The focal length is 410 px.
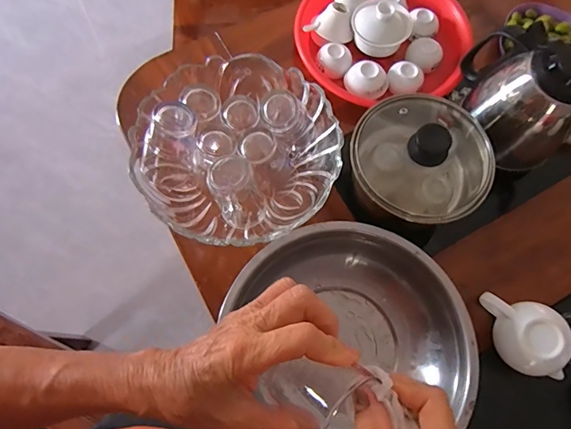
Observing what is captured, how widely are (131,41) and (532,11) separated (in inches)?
50.36

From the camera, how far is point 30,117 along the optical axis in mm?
1359

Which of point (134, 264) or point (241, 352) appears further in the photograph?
point (134, 264)

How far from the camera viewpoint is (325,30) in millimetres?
607

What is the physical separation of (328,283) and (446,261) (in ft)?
0.51

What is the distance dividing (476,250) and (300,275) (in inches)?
9.07

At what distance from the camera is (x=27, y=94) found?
4.660 ft

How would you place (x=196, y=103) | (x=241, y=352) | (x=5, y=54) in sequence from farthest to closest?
(x=5, y=54) > (x=196, y=103) > (x=241, y=352)

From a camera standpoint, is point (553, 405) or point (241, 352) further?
point (553, 405)

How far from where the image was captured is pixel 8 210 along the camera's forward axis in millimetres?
1294

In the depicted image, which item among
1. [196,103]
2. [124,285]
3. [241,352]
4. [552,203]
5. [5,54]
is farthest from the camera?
[5,54]

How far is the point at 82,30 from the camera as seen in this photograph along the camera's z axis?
57.83 inches

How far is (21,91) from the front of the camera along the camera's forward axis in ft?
4.71

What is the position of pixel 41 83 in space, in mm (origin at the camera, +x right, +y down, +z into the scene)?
(-845, -454, 1423)

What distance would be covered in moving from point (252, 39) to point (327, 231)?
0.34 metres

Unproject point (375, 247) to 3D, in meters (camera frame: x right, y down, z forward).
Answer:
(0.102, 0.037, 0.464)

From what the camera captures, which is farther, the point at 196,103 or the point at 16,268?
the point at 16,268

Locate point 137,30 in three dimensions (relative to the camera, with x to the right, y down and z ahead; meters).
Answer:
(-0.550, -0.684, 1.525)

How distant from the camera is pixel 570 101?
454mm

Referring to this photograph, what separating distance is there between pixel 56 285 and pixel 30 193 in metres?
0.33

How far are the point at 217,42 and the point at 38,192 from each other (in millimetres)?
981

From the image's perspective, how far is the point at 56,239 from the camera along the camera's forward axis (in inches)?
49.56

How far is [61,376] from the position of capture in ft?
0.87
